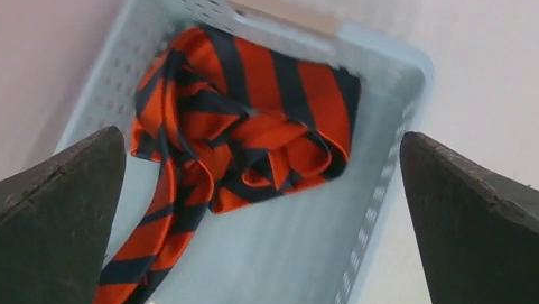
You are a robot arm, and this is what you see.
### Is the basket at (253, 293) more than 10 cm from the gripper's fingertips in a straight line?
yes

### Which way — left or right — should the gripper slide to avoid the fabric at (247, 112)?
right

### Compared with the fabric at (247, 112), is the basket at (253, 293) down or up in the picture?
down

